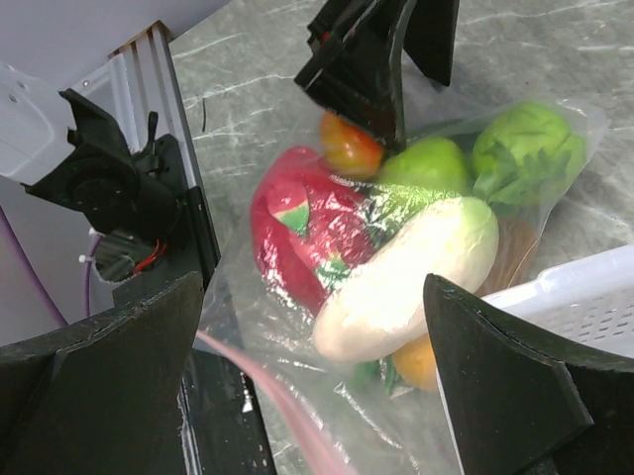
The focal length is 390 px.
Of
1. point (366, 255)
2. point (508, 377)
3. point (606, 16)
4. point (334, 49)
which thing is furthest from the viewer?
point (606, 16)

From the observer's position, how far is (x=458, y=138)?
0.323m

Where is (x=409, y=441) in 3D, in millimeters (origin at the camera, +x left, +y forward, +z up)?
(-61, 278, -148)

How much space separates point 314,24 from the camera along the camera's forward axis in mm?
245

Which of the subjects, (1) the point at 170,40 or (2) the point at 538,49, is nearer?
(2) the point at 538,49

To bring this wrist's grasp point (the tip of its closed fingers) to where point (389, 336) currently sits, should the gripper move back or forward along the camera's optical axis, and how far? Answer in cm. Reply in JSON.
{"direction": "forward", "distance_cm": 7.4}

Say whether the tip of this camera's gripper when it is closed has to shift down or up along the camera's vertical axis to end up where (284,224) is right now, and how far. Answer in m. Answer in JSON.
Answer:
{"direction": "up", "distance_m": 0.026}

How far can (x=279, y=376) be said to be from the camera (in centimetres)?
32.7

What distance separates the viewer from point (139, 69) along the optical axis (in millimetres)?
522

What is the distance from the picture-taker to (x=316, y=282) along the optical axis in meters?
0.259

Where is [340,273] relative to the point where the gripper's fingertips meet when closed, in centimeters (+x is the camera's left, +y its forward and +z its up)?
(-1.5, 10.1, -0.6)

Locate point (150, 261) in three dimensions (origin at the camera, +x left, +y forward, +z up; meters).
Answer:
(0.180, 0.401, -0.027)

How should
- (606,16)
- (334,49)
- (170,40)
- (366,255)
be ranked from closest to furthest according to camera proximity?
(334,49)
(366,255)
(606,16)
(170,40)

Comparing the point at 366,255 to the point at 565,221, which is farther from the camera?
the point at 565,221

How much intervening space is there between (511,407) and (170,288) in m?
0.099

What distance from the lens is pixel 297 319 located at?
0.333 metres

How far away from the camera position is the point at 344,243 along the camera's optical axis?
0.256 meters

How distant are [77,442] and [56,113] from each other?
0.271 m

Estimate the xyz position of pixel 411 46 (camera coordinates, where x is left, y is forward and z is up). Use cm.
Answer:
(-6.9, 30.8, 15.1)

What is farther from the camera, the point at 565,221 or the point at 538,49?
the point at 538,49

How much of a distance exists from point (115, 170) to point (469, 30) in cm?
33.7

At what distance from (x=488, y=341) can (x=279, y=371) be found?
0.874 feet

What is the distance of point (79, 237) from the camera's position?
465 mm

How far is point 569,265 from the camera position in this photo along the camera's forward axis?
0.183 meters

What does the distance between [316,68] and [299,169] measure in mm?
72

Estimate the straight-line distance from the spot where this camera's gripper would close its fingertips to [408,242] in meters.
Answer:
0.098

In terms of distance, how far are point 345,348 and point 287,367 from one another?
0.363ft
